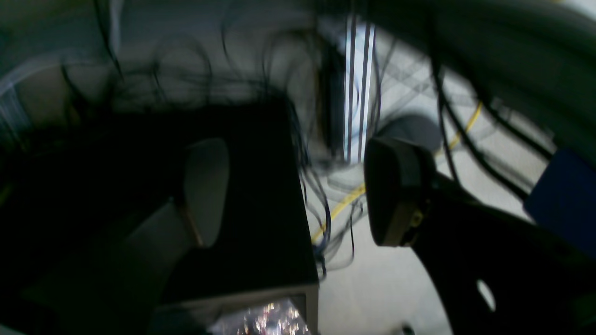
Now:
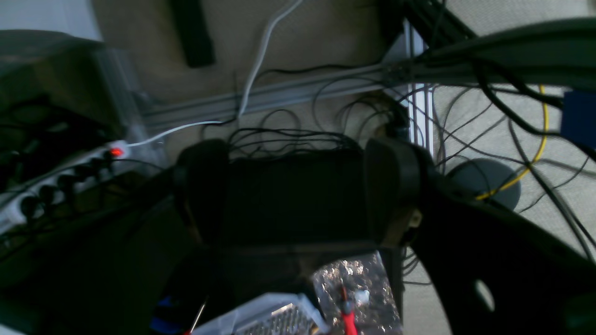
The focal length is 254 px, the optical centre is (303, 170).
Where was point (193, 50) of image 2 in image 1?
out of view
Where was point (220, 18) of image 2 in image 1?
out of view
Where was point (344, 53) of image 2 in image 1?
out of view
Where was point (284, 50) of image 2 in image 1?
out of view
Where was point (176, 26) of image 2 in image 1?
out of view
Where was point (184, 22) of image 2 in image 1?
out of view
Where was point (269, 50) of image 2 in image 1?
out of view
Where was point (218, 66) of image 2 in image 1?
out of view
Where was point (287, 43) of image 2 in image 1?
out of view
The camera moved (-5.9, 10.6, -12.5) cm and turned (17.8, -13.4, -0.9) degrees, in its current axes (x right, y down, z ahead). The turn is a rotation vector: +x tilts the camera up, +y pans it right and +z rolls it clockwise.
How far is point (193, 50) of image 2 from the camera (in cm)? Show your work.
Same point in image 1: out of view, so can't triangulate
Depth by eye ≈ 49.5 cm
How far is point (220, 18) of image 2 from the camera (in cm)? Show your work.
Same point in image 1: out of view, so can't triangulate
Depth by eye ≈ 47.9 cm
